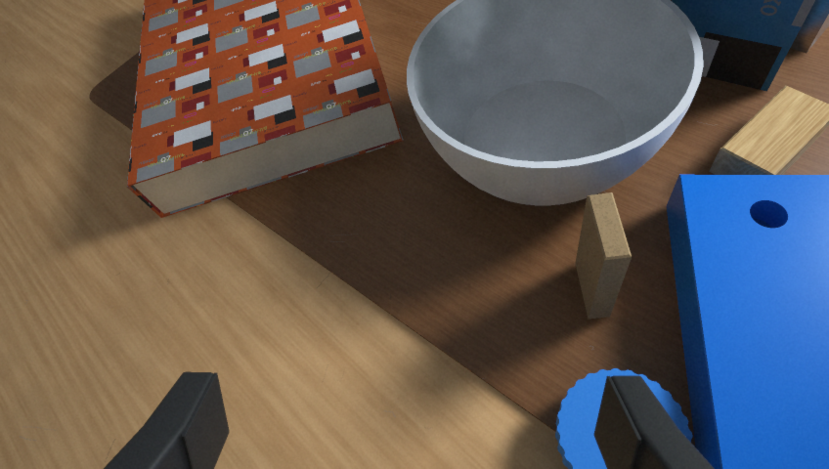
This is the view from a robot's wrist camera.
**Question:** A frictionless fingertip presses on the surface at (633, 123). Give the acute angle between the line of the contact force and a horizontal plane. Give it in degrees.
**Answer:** ~33°

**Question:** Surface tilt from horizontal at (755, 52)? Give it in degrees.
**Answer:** ~90°

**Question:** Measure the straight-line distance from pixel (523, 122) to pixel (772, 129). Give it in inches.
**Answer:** ~5 in

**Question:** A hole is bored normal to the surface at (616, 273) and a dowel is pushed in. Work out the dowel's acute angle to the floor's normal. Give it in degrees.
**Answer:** ~90°

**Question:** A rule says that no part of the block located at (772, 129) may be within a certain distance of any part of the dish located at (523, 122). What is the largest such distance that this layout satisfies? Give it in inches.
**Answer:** ~1 in

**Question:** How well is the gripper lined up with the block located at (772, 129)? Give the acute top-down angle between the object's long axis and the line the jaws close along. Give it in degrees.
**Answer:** ~41°

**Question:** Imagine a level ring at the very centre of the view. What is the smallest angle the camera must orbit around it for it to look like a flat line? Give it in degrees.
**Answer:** ~57°

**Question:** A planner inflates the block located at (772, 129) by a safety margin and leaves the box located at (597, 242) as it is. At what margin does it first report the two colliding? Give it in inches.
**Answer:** ~3 in

